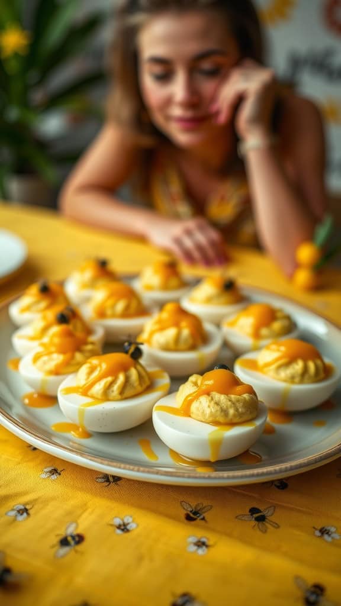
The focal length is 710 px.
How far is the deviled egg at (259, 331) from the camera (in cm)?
45.7
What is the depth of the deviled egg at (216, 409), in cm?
35.6
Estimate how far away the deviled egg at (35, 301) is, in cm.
47.8
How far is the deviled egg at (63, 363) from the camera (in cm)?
40.6
